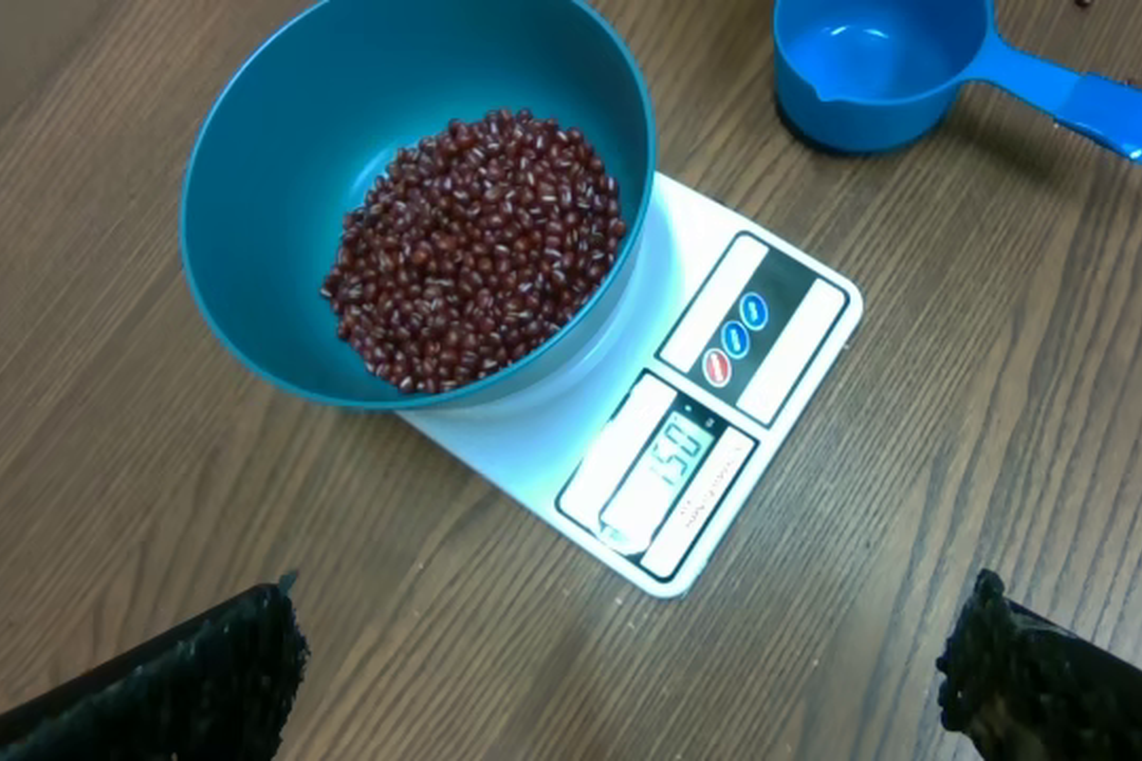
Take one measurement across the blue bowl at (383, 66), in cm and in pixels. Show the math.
True span ≈ 16.3 cm
Opposite edges: (182, 205), (648, 205)
Span in pixels = 648 - 182 = 466 px
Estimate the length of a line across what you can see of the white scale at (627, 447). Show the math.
True span ≈ 15.1 cm
Opposite edges: (535, 515), (741, 218)
Span in pixels = √((741 - 535)² + (515 - 218)²) = 361 px
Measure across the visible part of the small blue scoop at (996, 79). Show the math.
True span ≈ 13.2 cm
Opposite edges: (776, 69), (1127, 86)
Span in pixels = √((1127 - 776)² + (86 - 69)²) = 351 px
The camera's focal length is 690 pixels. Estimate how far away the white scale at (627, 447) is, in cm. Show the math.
Distance = focal length × true span / span in pixels = 690 × 15.1 / 361 = 28.9 cm
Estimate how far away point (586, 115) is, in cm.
27.2
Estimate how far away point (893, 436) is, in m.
0.282
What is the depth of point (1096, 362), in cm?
27.8
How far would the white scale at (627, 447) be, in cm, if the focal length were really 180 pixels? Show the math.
Distance = focal length × true span / span in pixels = 180 × 15.1 / 361 = 7.5 cm
